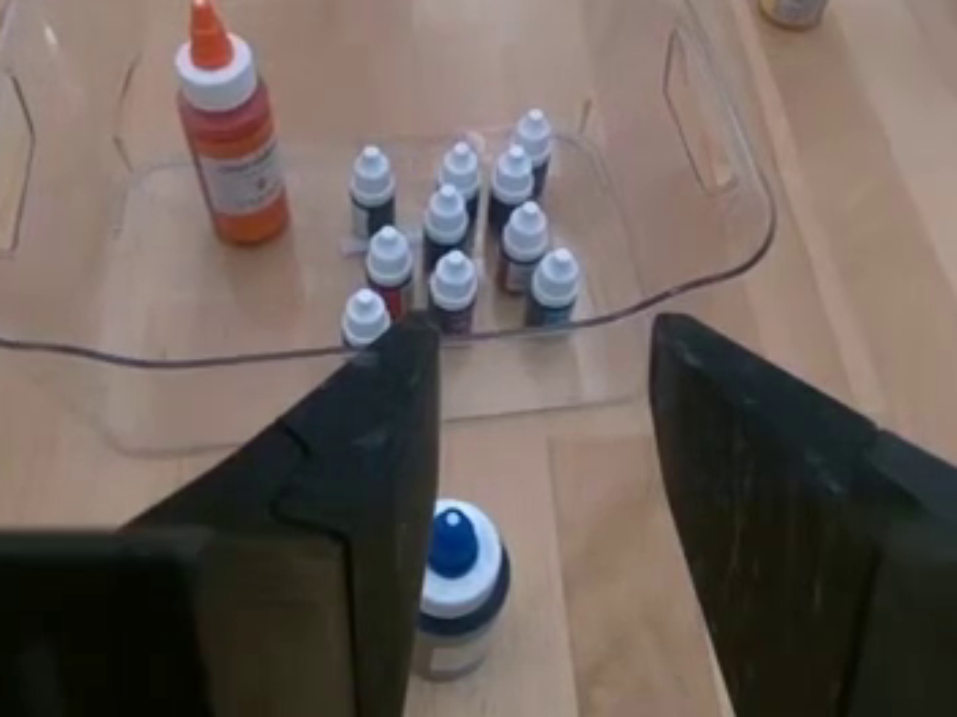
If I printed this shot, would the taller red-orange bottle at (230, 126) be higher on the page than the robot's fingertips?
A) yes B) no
A) yes
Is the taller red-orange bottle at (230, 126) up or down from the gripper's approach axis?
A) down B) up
A) down
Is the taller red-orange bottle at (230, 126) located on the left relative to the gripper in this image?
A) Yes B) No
A) Yes
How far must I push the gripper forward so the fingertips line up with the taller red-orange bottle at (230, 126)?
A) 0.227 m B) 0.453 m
A) 0.227 m
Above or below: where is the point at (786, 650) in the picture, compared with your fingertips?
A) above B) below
B) below
